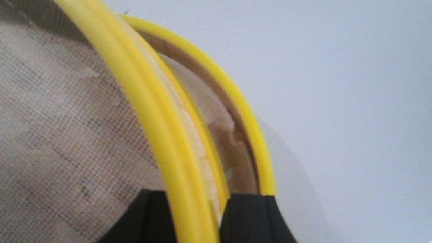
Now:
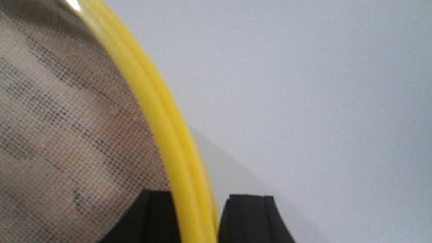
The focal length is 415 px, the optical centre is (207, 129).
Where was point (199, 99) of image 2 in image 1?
[249, 83]
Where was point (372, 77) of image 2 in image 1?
[409, 61]
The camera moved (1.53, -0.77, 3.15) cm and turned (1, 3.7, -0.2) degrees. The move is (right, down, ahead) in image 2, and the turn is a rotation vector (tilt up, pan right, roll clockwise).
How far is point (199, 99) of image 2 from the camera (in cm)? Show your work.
Same point in image 1: (249, 83)
Lens distortion: small
Without the rotation = (249, 83) rotated by (-1, -3.7, 0.2) degrees = (222, 91)
Parallax in x = 222 − 199 = 23 px
Pixels from centre = 222 − 207 = 15 px
Depth = (focal length × move right − pixels from centre × move ahead) ÷ parallax = (415 × 1.53 − 15 × 3.15) ÷ 23 = (634.95 − 47.25) ÷ 23 = 587.7 ÷ 23 = 25.6 cm
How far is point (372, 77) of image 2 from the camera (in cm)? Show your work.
Same point in image 1: (409, 61)
Lens distortion: small
Without the rotation = (409, 61) rotated by (-1, -3.7, 0.2) degrees = (377, 71)
Parallax in y = 71 − 77 = -6 px, too small to triangulate
Estimated depth ≈ 25.2 cm
